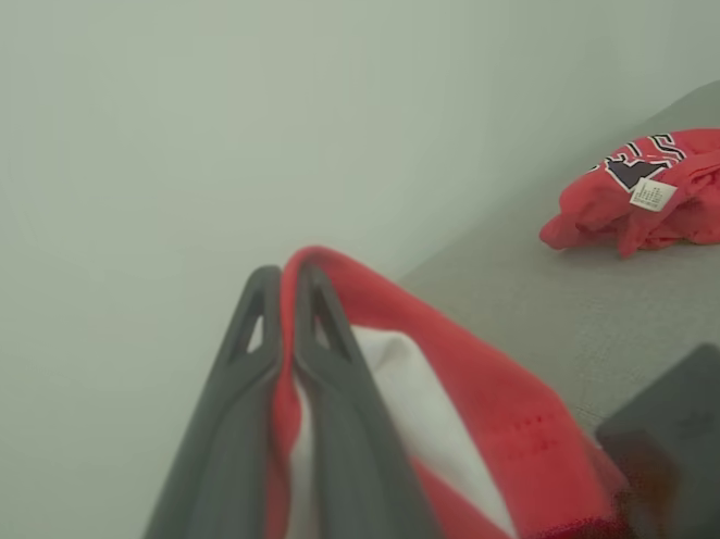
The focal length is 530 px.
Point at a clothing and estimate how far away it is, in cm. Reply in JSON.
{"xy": [705, 162], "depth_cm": 48.7}
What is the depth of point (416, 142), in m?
0.816
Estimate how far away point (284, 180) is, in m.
0.694
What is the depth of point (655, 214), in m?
0.483
